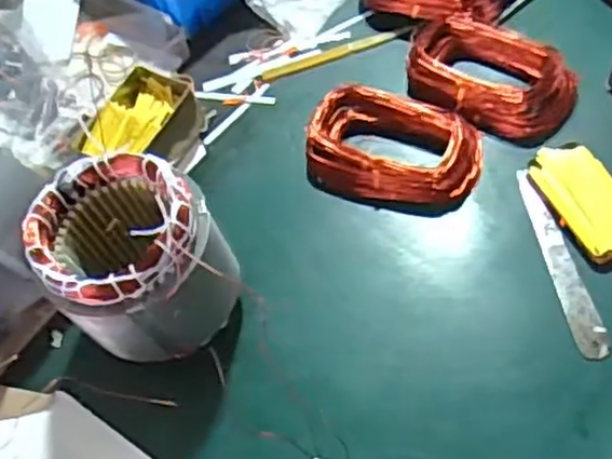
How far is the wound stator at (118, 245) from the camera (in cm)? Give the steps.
Edge pixels: (78, 159), (184, 356)
Actual size ≈ 20.8 cm
Size in pixels = √((184 - 78)² + (356 - 159)²) = 224 px
Focal length ≈ 730 px
Distance from the camera = focal length · actual size / size in pixels = 730 · 20.8 / 224 = 67.8 cm
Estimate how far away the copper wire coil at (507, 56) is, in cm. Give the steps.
Edge pixels: (410, 45), (573, 111)
Actual size ≈ 20.5 cm
Size in pixels = √((573 - 410)² + (111 - 45)²) = 176 px
Distance from the camera = focal length · actual size / size in pixels = 730 · 20.5 / 176 = 85.0 cm
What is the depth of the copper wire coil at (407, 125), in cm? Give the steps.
Edge pixels: (305, 129), (481, 173)
Actual size ≈ 20.2 cm
Size in pixels = √((481 - 305)² + (173 - 129)²) = 181 px
Distance from the camera = focal length · actual size / size in pixels = 730 · 20.2 / 181 = 81.5 cm
